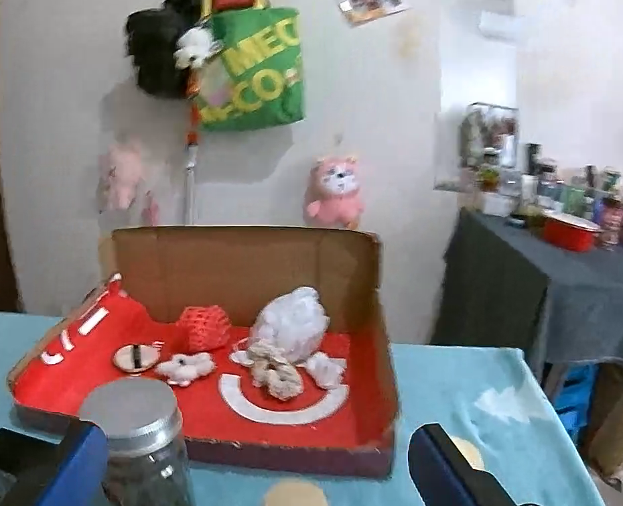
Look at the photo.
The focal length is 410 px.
distance from the point at (493,215) to the white fluffy ball at (293,323)? Answer in a sentence. Answer: Measured in 3D, the distance from the point at (493,215) to the white fluffy ball at (293,323) is 41 inches.
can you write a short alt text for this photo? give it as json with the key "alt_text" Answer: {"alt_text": "an open cardboard box with a red inside holding a few small items, on a table with a light blue cover"}
The round puff at (135,356) is how far from the tabletop at (460,397)? Answer in a sentence. Answer: The direct distance between the tabletop at (460,397) and the round puff at (135,356) works out to 15 inches.
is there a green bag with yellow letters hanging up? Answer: yes, on the wall at the back
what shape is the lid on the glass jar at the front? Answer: the jar's lid is round.
